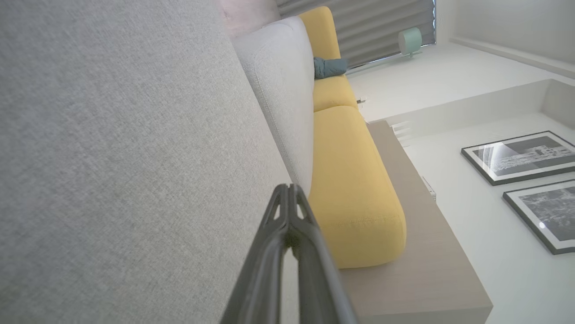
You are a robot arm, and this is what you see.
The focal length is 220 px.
[request] What is the true 3D distance from pixel [207, 20] to pixel [75, 230]? (in m) Round it. Number only.
[reply] 0.29
[request] Of pixel [352, 138] and pixel [75, 230], which has the smaller depth?
[reply] pixel [75, 230]
[request] How far away from the viewer does pixel [105, 263] sit? (in m) Round it. Number only.
[reply] 0.12
